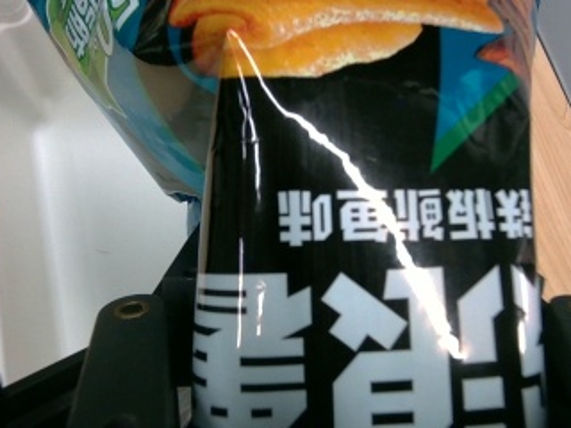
Question: Tell me how far into the scene the surface at (61, 98) sits, measured from the camera. Measure in cm. Digits only.
Answer: 23.2

Question: Which object lies further away from the lens, the surface at (418, 98) or the surface at (86, 337)?
Answer: surface at (86, 337)

Question: Between the surface at (461, 77) and the surface at (86, 337), how far is it? Measure in cm. Digits only.
Answer: 21.0

Question: The surface at (418, 98) is how far from the surface at (416, 280)? Measure in cm. Digits only.
Answer: 3.0

